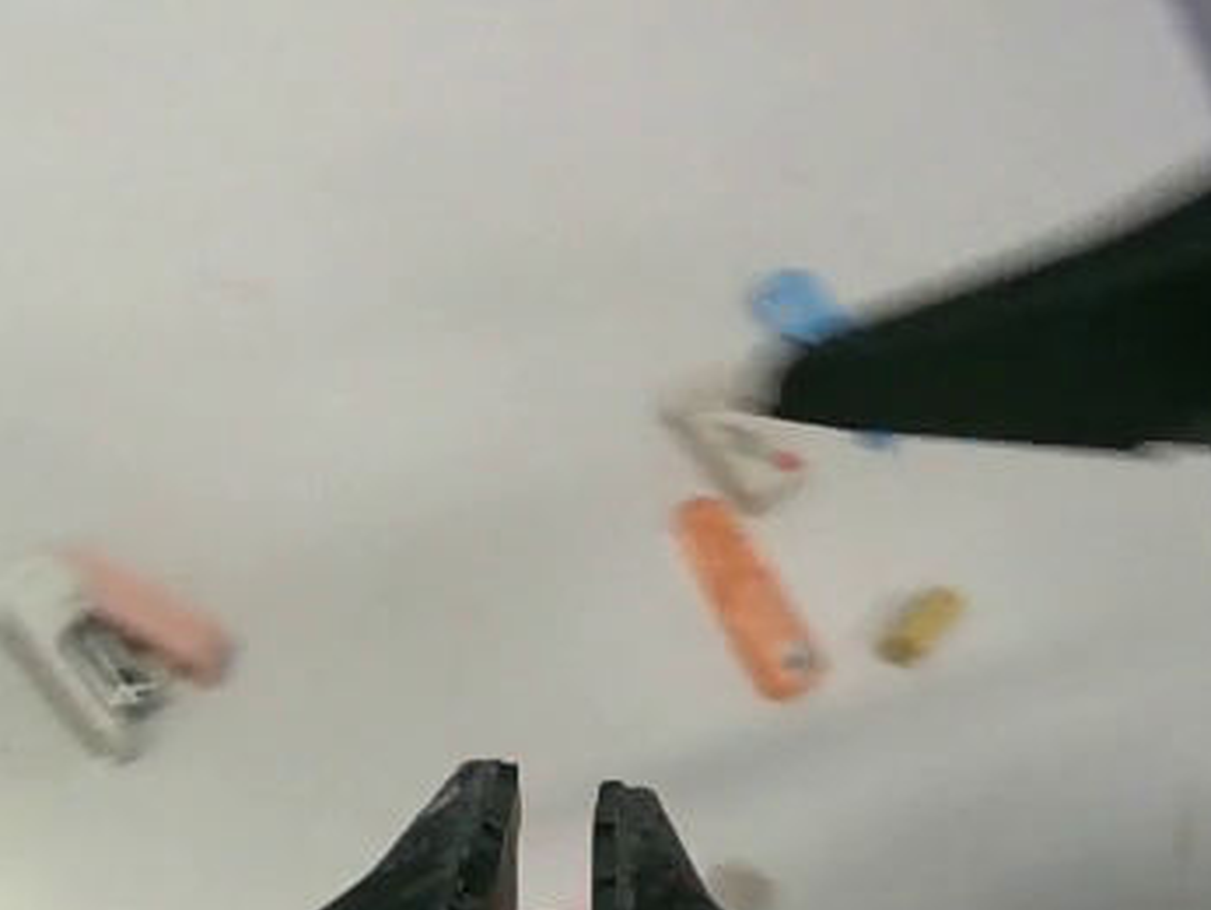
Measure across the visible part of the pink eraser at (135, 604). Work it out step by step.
Physical size ≈ 6.4 cm
Endpoints: (63, 556), (226, 665)
Size in pixels = sqrt((226 - 63)^2 + (665 - 556)^2) = 196 px
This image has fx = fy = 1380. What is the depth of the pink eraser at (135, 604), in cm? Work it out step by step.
Depth = focal length * physical size / size in pixels = 1380 * 6.4 / 196 = 45.1 cm
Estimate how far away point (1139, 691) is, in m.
0.60
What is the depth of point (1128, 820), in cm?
58.2
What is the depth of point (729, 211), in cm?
59.4
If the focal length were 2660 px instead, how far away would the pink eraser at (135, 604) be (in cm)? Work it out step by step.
Depth = focal length * physical size / size in pixels = 2660 * 6.4 / 196 = 86.9 cm
